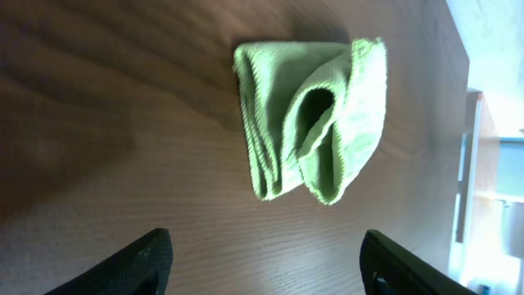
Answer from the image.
the depth at the cloth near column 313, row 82?
a: 0.15 m
b: 0.08 m
c: 0.26 m
d: 0.46 m
a
The cloth relative to the end effector axis, up/down, as seen from the wrist camera?
a: up: 0.04 m
b: down: 0.04 m
a
Would the gripper have to move left or right to meet the cloth?
a: left
b: right
b
